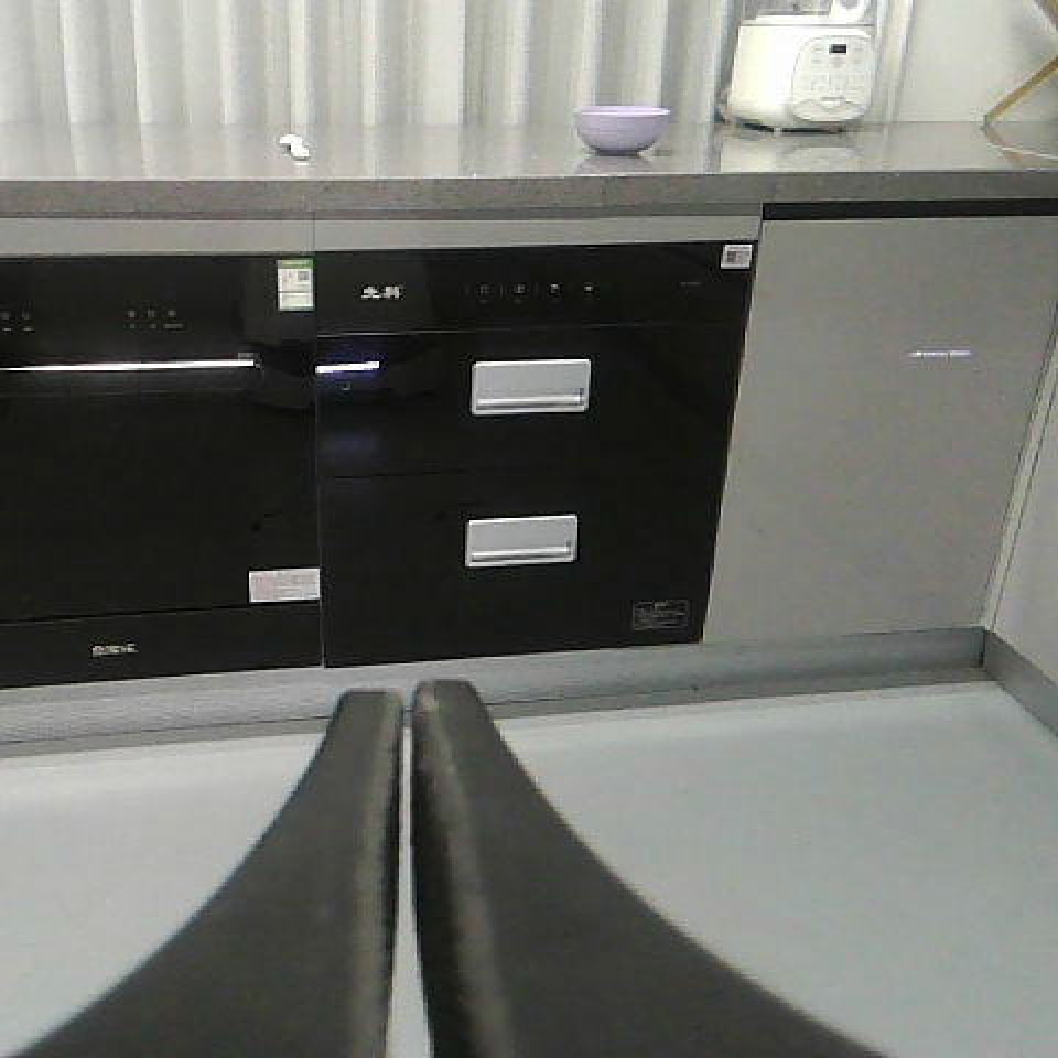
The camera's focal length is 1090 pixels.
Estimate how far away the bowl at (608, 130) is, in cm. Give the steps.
Real span ≈ 12.2 cm
Opposite edges: (576, 130), (662, 130)
Apparent span = 662 − 576 = 86 px
Depth = focal length × real span ÷ apparent span = 1090 × 12.2 ÷ 86 = 154.6 cm
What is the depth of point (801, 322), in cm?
151.7
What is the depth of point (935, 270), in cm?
152.8
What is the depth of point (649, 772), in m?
1.609
